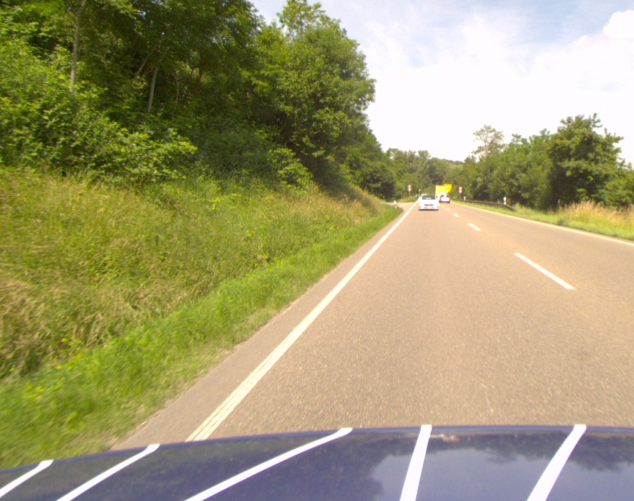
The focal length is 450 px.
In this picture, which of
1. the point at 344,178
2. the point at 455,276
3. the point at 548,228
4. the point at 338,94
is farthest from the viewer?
the point at 344,178

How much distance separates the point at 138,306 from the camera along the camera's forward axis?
289 inches

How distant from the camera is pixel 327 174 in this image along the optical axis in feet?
108

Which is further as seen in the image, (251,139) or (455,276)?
(251,139)

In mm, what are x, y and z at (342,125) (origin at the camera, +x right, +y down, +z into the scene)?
(1602, -6934, 25119)

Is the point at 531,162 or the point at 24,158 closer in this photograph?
the point at 24,158

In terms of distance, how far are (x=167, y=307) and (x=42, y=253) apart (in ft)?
5.66

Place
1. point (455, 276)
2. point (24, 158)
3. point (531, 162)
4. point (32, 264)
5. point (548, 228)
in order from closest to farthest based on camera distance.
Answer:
point (32, 264)
point (455, 276)
point (24, 158)
point (548, 228)
point (531, 162)

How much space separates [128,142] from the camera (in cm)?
1137

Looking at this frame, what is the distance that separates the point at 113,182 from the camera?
11.3 meters

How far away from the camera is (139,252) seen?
883 centimetres

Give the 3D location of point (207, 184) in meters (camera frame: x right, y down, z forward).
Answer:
(-3.14, -2.08, 15.12)

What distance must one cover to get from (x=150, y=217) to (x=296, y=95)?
48.8 ft

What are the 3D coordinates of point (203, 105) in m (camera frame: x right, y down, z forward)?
(-4.17, -5.69, 18.82)

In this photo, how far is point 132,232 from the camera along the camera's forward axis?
907 cm

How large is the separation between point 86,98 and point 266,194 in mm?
6926

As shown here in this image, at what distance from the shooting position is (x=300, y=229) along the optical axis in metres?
15.3

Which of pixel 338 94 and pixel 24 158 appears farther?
pixel 338 94

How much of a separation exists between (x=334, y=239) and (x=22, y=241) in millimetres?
9959

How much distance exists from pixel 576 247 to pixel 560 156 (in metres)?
20.1

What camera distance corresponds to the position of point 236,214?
14.2 metres

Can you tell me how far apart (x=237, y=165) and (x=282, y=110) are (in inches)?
281

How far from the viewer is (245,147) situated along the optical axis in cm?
1983
